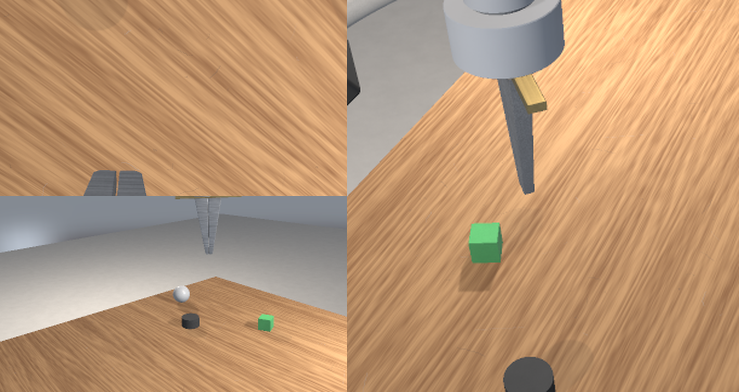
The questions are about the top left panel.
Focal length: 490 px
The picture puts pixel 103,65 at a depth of 31.5 cm.
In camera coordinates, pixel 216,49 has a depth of 31.2 cm.
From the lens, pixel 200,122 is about 34.2 cm away.
